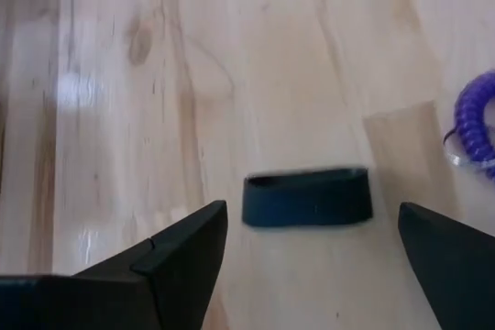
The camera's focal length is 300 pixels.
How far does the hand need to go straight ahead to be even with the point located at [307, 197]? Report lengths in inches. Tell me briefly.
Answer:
Looks like 0.3 inches.
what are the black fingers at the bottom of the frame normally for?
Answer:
They're normally used for gripping and holding objects.
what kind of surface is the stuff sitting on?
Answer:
It's a pale wooden surface with visible grain and knots.
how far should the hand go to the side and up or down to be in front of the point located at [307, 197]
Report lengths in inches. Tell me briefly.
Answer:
Jog 0.1 inches left and 0.2 inches up.
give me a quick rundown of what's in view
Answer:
A dark, roughly rectangular item with a narrow opening along its top edge sits between two black gripper fingers. Part of a purple coiled item is visible at the right edge. The rest is mostly bare tabletop.
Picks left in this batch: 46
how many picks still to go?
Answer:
There are 46 picks left in this batch.
